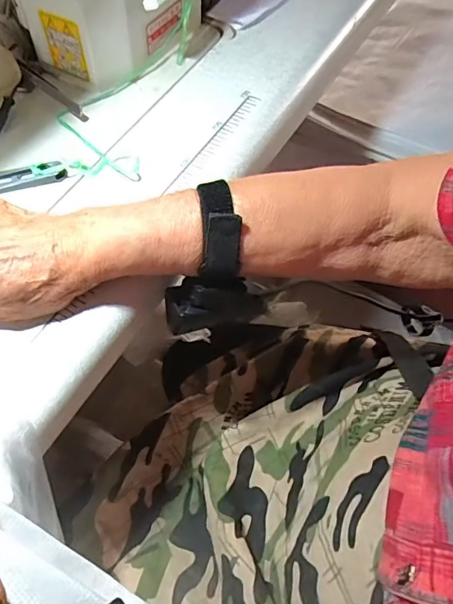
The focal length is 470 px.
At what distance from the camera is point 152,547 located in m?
0.415

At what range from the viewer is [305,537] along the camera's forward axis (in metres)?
0.345

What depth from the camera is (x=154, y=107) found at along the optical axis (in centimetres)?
41.9

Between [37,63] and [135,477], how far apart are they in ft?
1.356

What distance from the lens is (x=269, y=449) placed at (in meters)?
0.448

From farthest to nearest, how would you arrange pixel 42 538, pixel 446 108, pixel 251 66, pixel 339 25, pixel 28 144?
1. pixel 446 108
2. pixel 339 25
3. pixel 251 66
4. pixel 28 144
5. pixel 42 538

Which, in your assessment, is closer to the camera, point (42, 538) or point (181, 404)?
point (42, 538)

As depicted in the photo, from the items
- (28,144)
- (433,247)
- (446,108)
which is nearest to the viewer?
(433,247)

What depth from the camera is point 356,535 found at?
305mm

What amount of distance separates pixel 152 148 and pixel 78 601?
0.328 meters

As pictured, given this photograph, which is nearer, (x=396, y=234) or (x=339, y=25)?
(x=396, y=234)

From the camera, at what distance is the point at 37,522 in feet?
0.894

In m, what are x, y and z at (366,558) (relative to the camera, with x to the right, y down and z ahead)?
(0.085, 0.158, 0.292)

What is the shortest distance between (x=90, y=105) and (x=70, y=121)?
0.085ft

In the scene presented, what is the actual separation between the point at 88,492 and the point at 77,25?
417 mm

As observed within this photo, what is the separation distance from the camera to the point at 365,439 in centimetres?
36.5

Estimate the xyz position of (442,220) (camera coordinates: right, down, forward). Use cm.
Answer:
(11.9, -4.5, 27.8)

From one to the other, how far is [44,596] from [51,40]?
0.422 m

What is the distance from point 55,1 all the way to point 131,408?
0.711m

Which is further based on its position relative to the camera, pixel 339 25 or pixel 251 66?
pixel 339 25

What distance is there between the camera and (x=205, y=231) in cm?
29.6

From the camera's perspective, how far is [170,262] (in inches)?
11.92

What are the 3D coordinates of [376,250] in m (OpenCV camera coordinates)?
(0.096, -0.033, 0.317)
